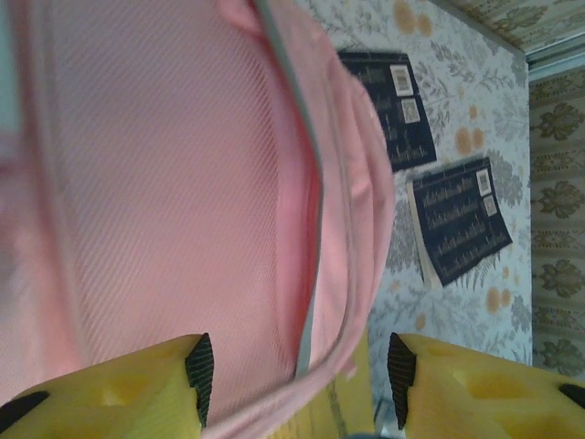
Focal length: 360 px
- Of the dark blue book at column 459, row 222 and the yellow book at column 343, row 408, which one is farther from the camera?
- the dark blue book
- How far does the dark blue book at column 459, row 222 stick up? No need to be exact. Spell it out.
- two centimetres
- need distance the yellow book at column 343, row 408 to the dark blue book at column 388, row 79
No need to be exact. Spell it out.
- thirty-four centimetres
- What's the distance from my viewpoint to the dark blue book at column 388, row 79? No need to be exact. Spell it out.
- thirty-eight centimetres
